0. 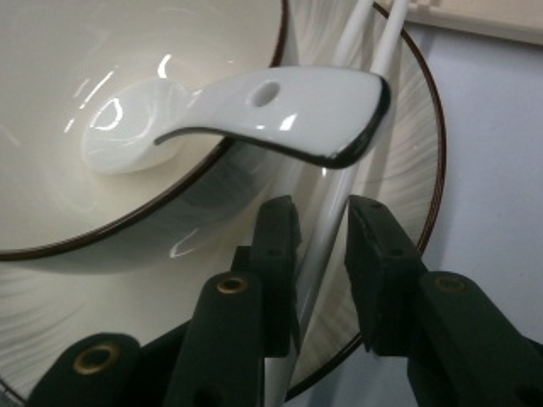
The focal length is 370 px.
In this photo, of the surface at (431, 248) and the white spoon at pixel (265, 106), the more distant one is the surface at (431, 248).
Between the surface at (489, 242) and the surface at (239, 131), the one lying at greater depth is the surface at (489, 242).
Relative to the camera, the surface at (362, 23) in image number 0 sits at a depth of 137 mm.
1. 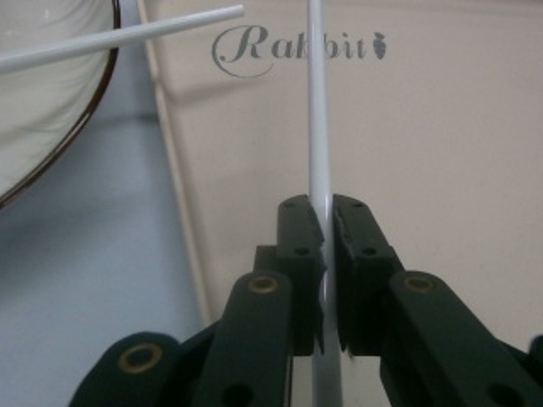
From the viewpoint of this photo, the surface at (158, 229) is 136 mm away.
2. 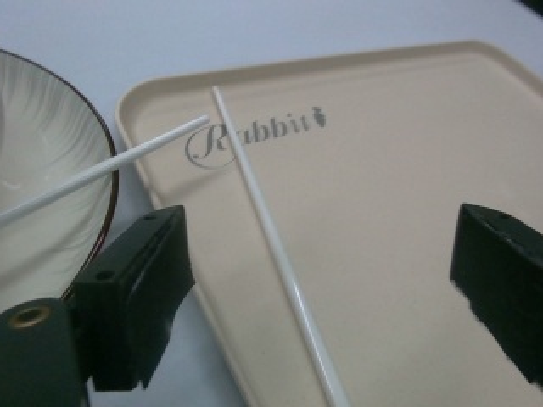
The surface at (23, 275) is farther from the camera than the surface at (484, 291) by 57 mm.
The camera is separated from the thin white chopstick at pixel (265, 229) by 184 mm.
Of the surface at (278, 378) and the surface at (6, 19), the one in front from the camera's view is the surface at (278, 378).
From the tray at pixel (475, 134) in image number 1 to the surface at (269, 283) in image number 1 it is 178 mm.
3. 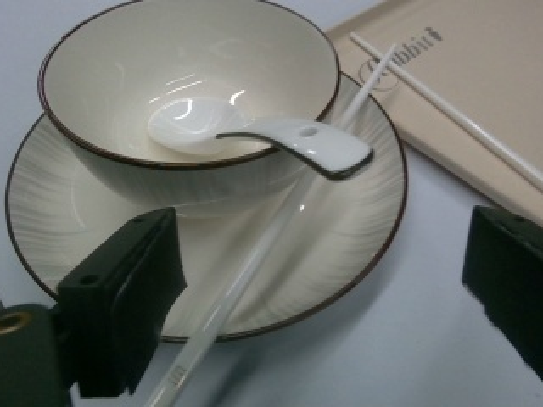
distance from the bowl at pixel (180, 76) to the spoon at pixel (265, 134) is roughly 91 mm
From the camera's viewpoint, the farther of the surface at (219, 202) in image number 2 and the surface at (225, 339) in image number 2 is the surface at (219, 202) in image number 2.
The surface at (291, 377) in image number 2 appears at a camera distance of 147 mm.
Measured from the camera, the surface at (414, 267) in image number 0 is 71 mm away.
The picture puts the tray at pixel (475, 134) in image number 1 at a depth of 199 mm.
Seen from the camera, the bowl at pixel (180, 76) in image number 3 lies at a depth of 188 mm.
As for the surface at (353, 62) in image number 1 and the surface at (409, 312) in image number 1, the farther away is the surface at (353, 62) in image number 1.
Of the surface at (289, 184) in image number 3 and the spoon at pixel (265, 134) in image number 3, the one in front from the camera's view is the spoon at pixel (265, 134) in image number 3.
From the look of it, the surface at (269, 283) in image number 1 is 73 mm from the camera.
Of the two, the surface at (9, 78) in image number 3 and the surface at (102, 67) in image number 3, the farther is the surface at (9, 78) in image number 3.
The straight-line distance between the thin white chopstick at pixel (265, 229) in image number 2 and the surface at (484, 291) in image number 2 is 114 mm.
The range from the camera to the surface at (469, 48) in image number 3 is 284 mm.
